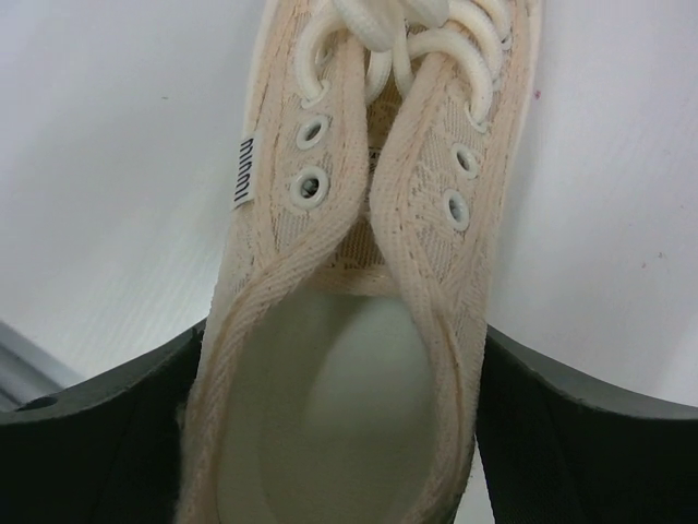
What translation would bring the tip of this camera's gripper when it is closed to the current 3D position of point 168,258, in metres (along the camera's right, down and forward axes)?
(-0.080, -0.023, 0.045)

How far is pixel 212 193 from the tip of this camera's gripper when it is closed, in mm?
92

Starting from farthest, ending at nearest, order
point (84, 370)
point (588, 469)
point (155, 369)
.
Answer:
point (84, 370) → point (155, 369) → point (588, 469)

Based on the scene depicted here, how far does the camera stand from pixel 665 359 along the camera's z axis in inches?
6.43

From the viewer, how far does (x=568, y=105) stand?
0.591 feet

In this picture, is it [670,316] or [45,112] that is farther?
[45,112]

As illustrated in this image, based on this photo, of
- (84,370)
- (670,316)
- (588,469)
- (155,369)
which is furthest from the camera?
(84,370)

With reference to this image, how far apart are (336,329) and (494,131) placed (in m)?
0.068

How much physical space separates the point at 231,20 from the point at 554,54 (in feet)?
0.492

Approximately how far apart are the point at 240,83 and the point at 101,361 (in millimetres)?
143

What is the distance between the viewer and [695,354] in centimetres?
16.2

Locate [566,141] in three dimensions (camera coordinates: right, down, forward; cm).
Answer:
(9.3, -5.1, 17.8)

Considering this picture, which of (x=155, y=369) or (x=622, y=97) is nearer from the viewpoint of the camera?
(x=155, y=369)

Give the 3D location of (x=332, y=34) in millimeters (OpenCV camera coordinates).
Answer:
(-4, -59, 110)

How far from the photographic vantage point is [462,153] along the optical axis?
107 mm

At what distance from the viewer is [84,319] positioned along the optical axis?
19.6cm

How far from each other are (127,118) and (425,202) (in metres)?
0.175

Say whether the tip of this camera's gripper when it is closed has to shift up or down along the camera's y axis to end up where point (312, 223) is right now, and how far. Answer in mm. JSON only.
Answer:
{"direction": "up", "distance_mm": 30}

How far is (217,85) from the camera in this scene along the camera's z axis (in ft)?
0.661

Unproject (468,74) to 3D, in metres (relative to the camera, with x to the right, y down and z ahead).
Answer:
(0.031, -0.048, 0.109)

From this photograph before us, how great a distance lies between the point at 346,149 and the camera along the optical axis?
0.098 metres

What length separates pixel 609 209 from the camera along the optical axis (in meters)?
0.173

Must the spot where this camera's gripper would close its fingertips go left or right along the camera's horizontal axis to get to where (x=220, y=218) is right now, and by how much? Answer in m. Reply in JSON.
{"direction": "left", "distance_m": 0.055}

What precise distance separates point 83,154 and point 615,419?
0.234 meters

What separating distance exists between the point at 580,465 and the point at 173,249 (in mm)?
176

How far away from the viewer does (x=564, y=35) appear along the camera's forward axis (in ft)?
0.603
